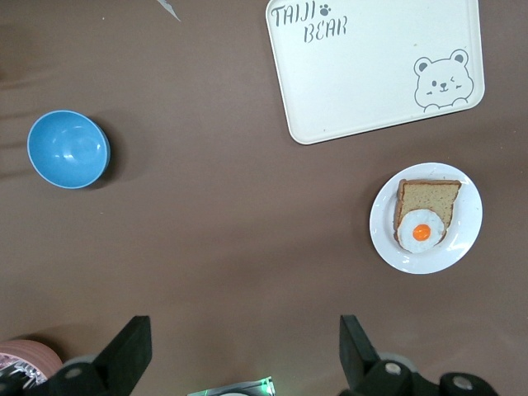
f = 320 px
Query: Can you estimate how wide the fried egg at pixel (421, 230) actually is?
[A] 129mm
[B] 59mm
[C] 88mm
[D] 191mm
Result: [C]
